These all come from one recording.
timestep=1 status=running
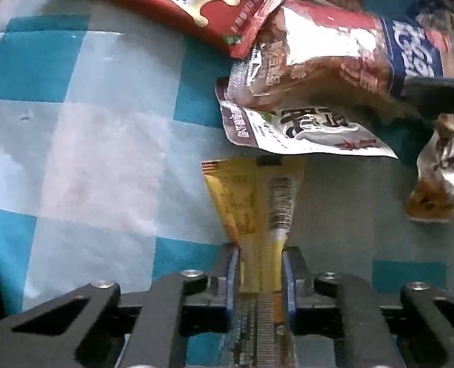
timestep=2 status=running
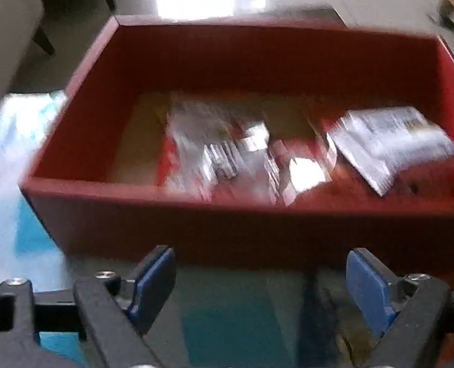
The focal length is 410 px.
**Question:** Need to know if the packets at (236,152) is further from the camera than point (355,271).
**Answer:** yes

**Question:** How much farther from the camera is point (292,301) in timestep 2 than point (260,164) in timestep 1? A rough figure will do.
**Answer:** 3 inches

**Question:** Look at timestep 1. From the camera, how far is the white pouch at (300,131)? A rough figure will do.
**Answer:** 7 inches

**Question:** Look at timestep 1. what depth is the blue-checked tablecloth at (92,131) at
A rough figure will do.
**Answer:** 7 inches

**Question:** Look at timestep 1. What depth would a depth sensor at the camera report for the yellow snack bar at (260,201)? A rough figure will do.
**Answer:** 6 inches

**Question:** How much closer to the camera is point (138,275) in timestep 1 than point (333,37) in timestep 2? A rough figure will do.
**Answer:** 5 inches

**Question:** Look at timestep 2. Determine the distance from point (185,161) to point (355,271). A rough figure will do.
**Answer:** 6 inches

